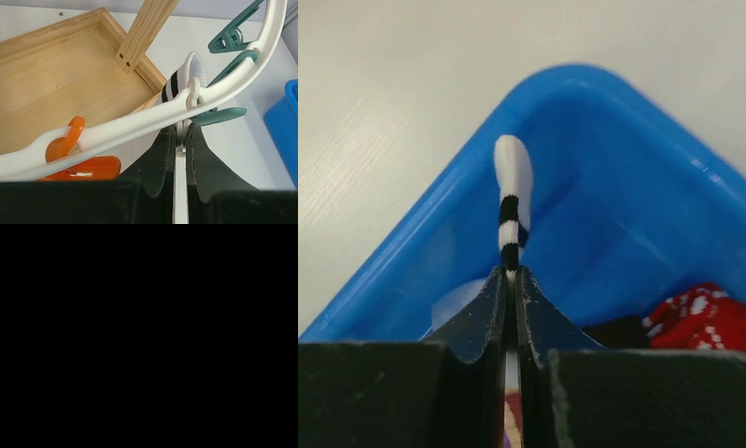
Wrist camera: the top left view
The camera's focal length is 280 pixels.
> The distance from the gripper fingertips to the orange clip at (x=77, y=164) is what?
I'd put it at 5.5 cm.
